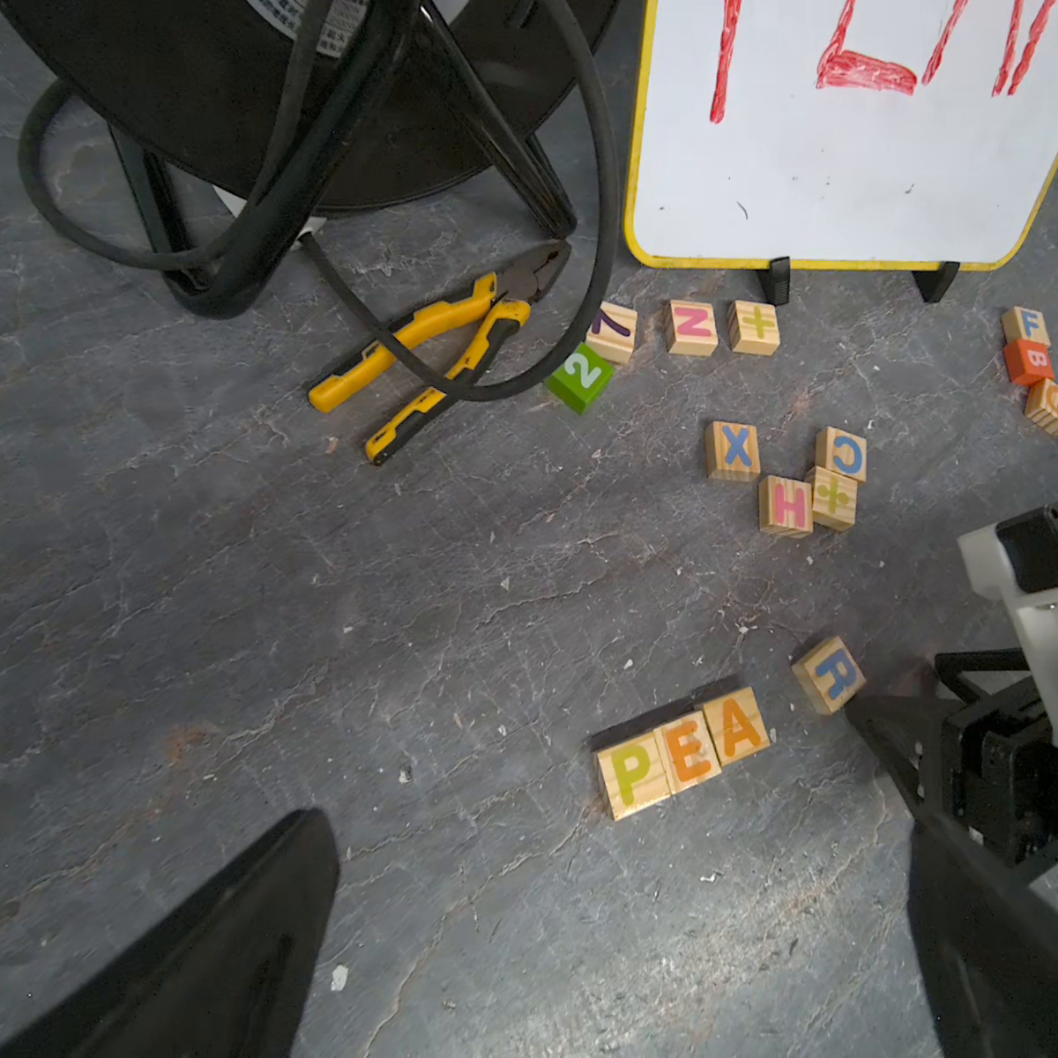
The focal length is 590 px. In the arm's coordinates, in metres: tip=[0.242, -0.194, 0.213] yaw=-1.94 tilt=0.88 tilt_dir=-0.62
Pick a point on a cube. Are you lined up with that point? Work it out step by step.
Cube: pixel (582, 376)
Going straight down, the gripper lands at: (494, 792)
Gap right in the picture ≈ 0.033 m
Gap up in the picture ≈ 0.205 m
Picture right, in the arm's axes = (cos(yaw), sin(yaw)) = (cos(-1.94), sin(-1.94)) = (-0.361, -0.933)
Picture up, in the arm's axes = (-sin(yaw), cos(yaw)) = (0.933, -0.361)
Move = gap right × picture right + gap up × picture up = 0.033 × (-0.361, -0.933) + 0.205 × (0.933, -0.361) = (0.179, -0.105) m
Target = tip + move = (0.242, -0.194) + (0.179, -0.105) = (0.421, -0.299) m
Length of the move = √(0.179² + (-0.105)²) = 0.208 m
Lined up (within 0.02 m)? 0.208 ≥ 0.02, so no
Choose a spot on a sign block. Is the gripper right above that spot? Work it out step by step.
Sign block: pixel (734, 457)
Going straight down, the gripper lands at: (494, 792)
Gap right in the picture ≈ 0.129 m
Gap up in the picture ≈ 0.172 m
Picture right, in the arm's axes = (cos(yaw), sin(yaw)) = (cos(-1.94), sin(-1.94)) = (-0.361, -0.933)
Picture up, in the arm's axes = (-sin(yaw), cos(yaw)) = (0.933, -0.361)
Move = gap right × picture right + gap up × picture up = 0.129 × (-0.361, -0.933) + 0.172 × (0.933, -0.361) = (0.114, -0.182) m
Target = tip + move = (0.242, -0.194) + (0.114, -0.182) = (0.356, -0.376) m
Length of the move = √(0.114² + (-0.182)²) = 0.215 m
Lined up (within 0.02 m)? 0.215 ≥ 0.02, so no
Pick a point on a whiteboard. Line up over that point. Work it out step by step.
Whiteboard: pixel (829, 178)
Going straight down, the gripper lands at: (494, 792)
Gap right in the picture ≈ 0.180 m
Gap up in the picture ≈ 0.338 m
Picture right, in the arm's axes = (cos(yaw), sin(yaw)) = (cos(-1.94), sin(-1.94)) = (-0.361, -0.933)
Picture up, in the arm's axes = (-sin(yaw), cos(yaw)) = (0.933, -0.361)
Move = gap right × picture right + gap up × picture up = 0.180 × (-0.361, -0.933) + 0.338 × (0.933, -0.361) = (0.250, -0.290) m
Target = tip + move = (0.242, -0.194) + (0.250, -0.290) = (0.492, -0.484) m
Length of the move = √(0.250² + (-0.290)²) = 0.383 m
Lined up before moving (within 0.02 m)? 0.383 ≥ 0.02, so no
